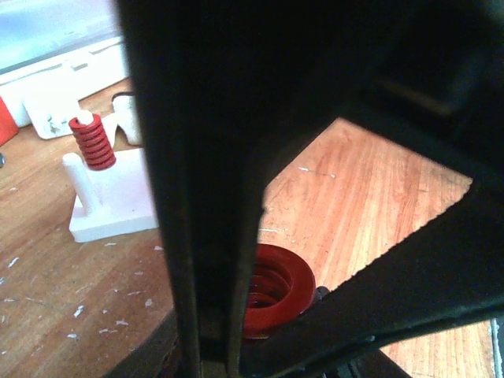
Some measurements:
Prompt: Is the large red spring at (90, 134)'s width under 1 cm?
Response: no

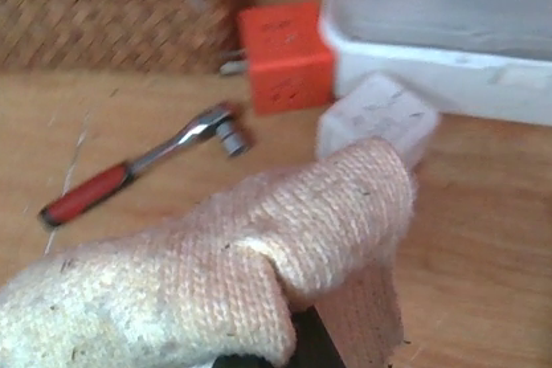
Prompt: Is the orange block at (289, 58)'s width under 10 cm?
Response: yes

